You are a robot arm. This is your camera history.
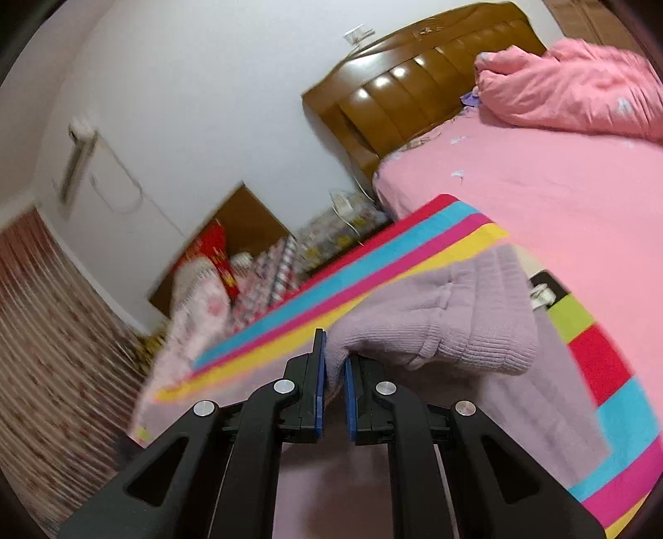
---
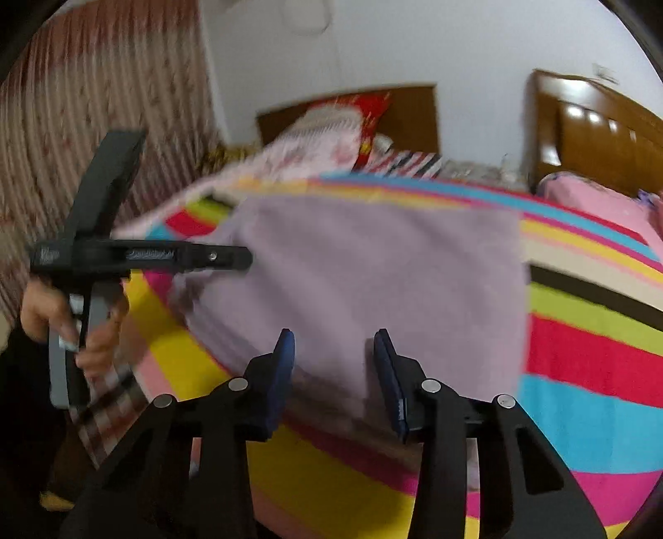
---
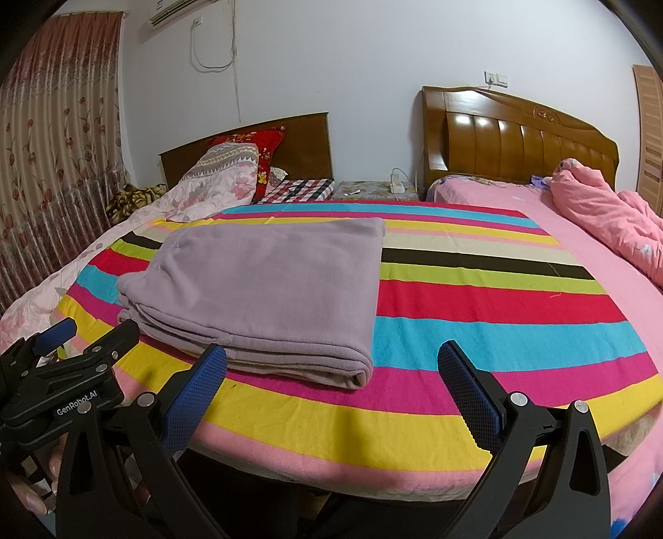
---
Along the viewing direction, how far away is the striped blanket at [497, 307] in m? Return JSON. {"result_m": 0.256}
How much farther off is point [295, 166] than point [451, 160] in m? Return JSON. {"result_m": 0.328}
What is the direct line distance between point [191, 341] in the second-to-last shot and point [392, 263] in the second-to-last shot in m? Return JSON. {"result_m": 0.198}
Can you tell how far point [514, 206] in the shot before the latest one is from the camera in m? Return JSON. {"result_m": 0.350}
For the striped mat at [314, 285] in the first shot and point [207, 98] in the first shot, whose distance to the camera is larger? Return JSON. {"result": "point [207, 98] in the first shot"}
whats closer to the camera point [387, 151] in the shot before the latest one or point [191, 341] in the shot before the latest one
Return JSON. {"result": "point [191, 341] in the shot before the latest one"}
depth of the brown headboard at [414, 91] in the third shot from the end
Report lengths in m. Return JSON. {"result_m": 1.047}
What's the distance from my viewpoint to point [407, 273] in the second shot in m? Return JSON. {"result_m": 0.181}
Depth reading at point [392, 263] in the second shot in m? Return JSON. {"result_m": 0.192}
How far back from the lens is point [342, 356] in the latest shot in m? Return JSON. {"result_m": 0.178}
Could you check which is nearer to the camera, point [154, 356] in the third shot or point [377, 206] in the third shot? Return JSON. {"result": "point [154, 356] in the third shot"}
